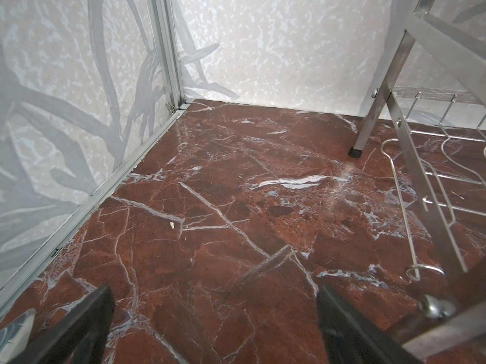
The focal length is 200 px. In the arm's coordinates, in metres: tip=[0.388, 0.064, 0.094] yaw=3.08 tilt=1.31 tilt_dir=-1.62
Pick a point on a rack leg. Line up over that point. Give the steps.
Rack leg: at (367, 126)
Spot straight below the gripper: (219, 345)
Error right in the picture ≈ 0.194 m
Error up in the picture ≈ 0.196 m
Picture right, in the arm's axes = (cos(yaw), sin(yaw)) = (cos(3.08), sin(3.08)) = (-0.998, 0.062)
Picture up, in the arm's axes = (-sin(yaw), cos(yaw)) = (-0.062, -0.998)
Move = error right × picture right + error up × picture up = 0.194 × (-0.998, 0.062) + 0.196 × (-0.062, -0.998) = (-0.206, -0.184) m
Goal = tip + move = (0.388, 0.064) + (-0.206, -0.184) = (0.182, -0.120) m
Distance to move = √((-0.206)² + (-0.184)²) = 0.276 m
Lined up to begin with (within 0.02 m)? 0.276 ≥ 0.02, so no
